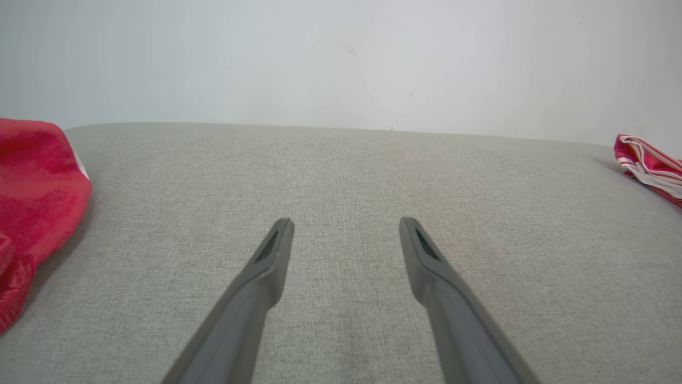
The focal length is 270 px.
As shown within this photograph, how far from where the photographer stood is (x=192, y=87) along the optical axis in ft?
1.89

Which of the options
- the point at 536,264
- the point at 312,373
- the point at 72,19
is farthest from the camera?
the point at 72,19

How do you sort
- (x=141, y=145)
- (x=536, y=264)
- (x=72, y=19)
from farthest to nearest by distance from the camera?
(x=72, y=19), (x=141, y=145), (x=536, y=264)

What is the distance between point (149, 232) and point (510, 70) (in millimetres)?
774

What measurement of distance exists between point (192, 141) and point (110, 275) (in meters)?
0.19

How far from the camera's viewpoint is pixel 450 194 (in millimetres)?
259

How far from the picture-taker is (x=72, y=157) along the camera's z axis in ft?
0.67

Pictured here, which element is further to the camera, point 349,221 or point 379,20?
point 379,20

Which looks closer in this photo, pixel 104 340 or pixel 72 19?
pixel 104 340

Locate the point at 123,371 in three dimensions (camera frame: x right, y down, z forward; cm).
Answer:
(-10.8, 9.0, 12.6)

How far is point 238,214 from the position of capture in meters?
0.21

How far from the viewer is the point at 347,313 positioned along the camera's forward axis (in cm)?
15.8

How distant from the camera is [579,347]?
15.5cm

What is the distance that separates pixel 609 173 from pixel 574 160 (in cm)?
4.4

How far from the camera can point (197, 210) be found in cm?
21.4

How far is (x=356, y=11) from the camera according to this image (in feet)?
1.72

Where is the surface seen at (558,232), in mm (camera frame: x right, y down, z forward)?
(190, 35, 229)

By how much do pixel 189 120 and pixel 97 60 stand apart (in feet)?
0.70

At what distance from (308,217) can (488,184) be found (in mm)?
194

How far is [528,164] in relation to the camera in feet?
1.10

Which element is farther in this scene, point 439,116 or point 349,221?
point 439,116

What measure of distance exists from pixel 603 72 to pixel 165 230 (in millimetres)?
991

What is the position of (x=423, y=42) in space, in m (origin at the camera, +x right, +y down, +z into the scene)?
(0.181, -0.326, 0.571)
